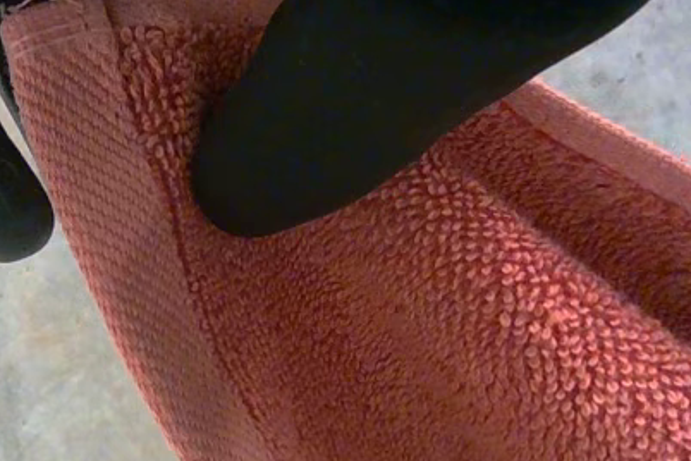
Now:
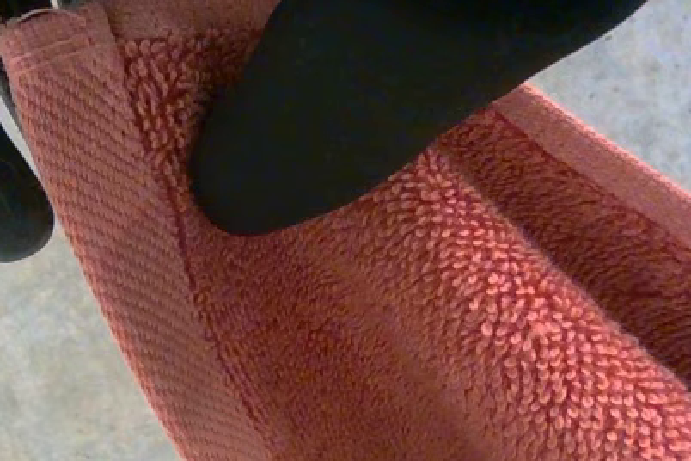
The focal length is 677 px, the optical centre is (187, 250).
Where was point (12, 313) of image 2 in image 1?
[46, 400]
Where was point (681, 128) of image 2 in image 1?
out of view
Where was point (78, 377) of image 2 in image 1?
out of view
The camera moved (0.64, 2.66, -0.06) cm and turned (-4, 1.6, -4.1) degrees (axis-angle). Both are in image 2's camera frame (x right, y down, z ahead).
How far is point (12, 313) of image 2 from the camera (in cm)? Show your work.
In image 1: (46, 400)
Lens distortion: small
Corrected for the turn = (46, 400) rotated by (4, -1.6, 4.1) degrees = (19, 341)
Shift in y = 341 − 313 = 28 px
Pixels from centre = 341 − 250 = 91 px
Depth = (focal length × move down − pixels from centre × move ahead) / shift = (677 × 2.66 − 91 × (-0.06)) / 28 = (1800.82 − (-5.46)) / 28 = 1806.28 / 28 = 64.5 cm
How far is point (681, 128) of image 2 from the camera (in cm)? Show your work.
In image 1: out of view, so can't triangulate
Depth by eye ≈ 64.5 cm
